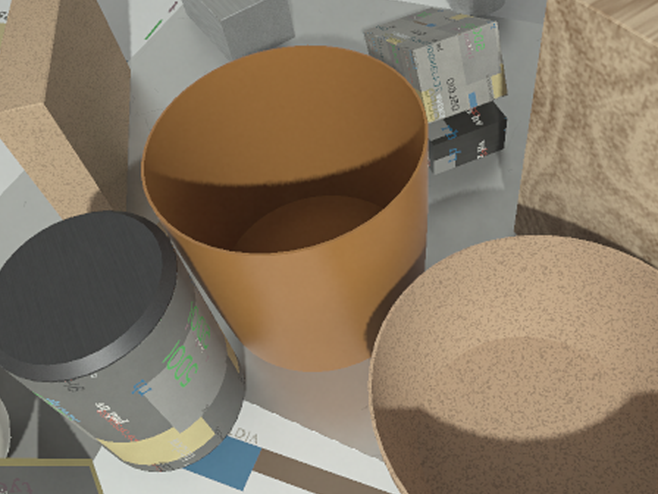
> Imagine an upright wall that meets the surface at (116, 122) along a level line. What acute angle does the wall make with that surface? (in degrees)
0 degrees
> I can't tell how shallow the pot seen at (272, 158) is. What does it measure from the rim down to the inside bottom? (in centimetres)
10.3 cm
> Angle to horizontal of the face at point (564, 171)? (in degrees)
90 degrees
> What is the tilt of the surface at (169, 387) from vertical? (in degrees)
0 degrees
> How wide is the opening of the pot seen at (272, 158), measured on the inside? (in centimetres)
11.9 cm
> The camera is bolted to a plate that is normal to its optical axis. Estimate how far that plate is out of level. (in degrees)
37 degrees
